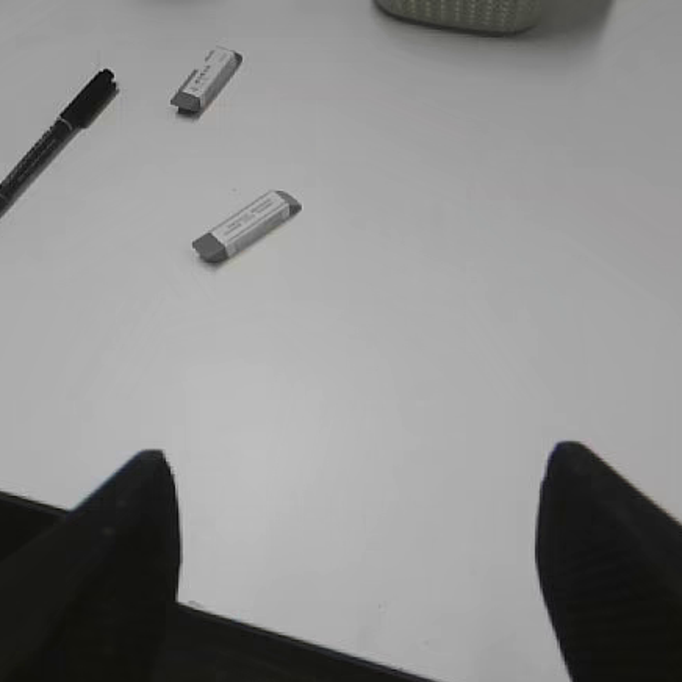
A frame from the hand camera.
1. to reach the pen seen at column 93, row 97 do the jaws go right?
Nope.
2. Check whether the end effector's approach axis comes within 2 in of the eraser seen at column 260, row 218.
Nope.
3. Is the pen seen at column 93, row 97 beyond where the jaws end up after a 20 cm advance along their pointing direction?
Yep.
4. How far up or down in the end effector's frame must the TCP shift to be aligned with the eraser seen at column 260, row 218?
1.4 in down.
